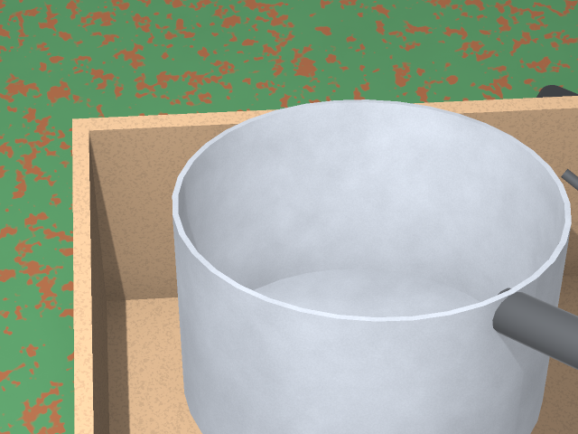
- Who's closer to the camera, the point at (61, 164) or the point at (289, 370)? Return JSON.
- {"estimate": "point at (289, 370)"}
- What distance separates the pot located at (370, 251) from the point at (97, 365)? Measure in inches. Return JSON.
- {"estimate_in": 7.2}
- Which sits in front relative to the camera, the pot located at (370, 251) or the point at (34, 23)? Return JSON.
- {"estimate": "pot located at (370, 251)"}
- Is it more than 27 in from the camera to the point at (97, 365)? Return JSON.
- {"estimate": true}
